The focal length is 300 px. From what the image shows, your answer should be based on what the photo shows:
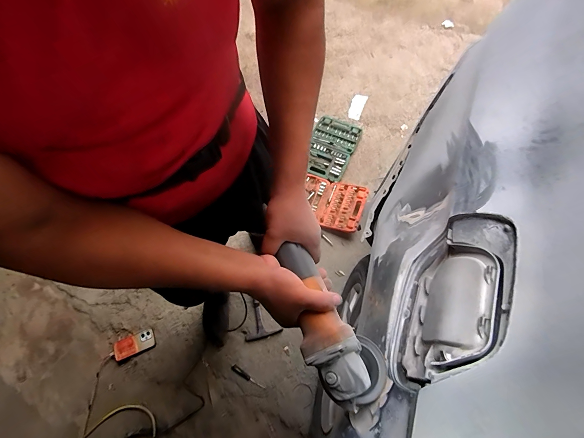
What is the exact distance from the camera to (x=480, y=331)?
36.2 centimetres

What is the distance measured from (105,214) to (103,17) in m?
0.22

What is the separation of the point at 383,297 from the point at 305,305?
0.631 ft

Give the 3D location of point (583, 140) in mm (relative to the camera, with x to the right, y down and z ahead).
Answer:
(389, -104, 395)

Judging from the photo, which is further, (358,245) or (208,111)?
(358,245)

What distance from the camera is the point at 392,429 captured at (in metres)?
0.39

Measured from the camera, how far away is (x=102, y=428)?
108.7cm

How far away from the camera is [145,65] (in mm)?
253

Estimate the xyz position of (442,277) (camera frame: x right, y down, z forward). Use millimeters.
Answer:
(228, 88, 446)

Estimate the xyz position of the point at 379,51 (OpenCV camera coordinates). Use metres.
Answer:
(0.576, -1.100, 2.001)

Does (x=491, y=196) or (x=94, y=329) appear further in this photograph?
(x=94, y=329)

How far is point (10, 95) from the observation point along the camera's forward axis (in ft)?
0.67

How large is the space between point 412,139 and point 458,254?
1.625ft

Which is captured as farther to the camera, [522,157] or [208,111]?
[522,157]

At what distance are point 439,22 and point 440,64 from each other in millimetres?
477

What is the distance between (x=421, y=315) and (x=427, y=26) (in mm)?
2354

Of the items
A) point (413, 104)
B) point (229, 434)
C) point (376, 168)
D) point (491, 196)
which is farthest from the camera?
point (413, 104)

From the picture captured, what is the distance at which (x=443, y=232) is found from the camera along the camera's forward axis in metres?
0.48

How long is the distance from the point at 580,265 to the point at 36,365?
1.72 m

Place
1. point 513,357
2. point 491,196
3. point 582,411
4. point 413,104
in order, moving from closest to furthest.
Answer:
1. point 582,411
2. point 513,357
3. point 491,196
4. point 413,104

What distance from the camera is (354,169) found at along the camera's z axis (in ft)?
5.30

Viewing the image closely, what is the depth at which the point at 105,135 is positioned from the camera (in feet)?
0.95

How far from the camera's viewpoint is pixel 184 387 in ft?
3.80
